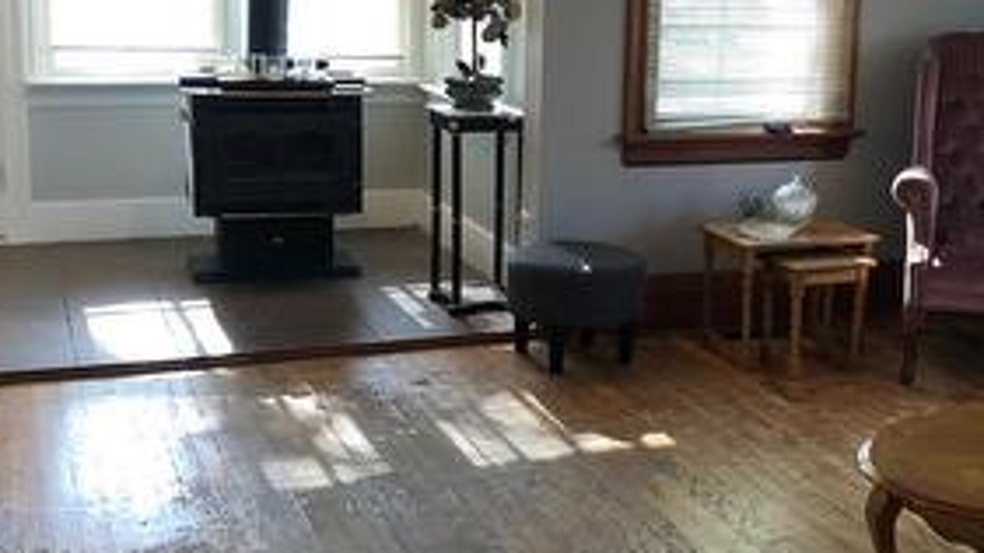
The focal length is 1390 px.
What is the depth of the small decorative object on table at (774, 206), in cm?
480.1
